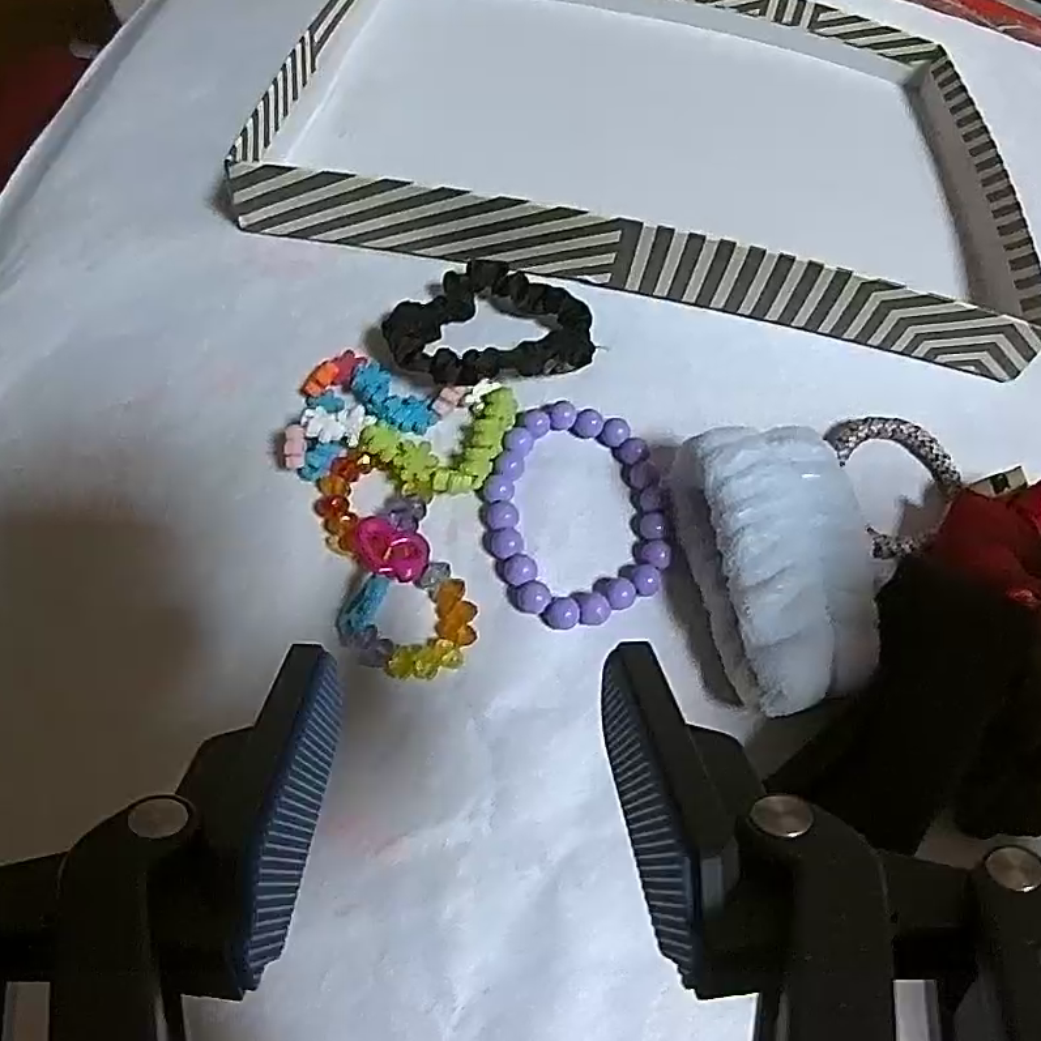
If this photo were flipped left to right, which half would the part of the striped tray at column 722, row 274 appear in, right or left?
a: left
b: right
a
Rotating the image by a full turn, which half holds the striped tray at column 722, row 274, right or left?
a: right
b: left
a
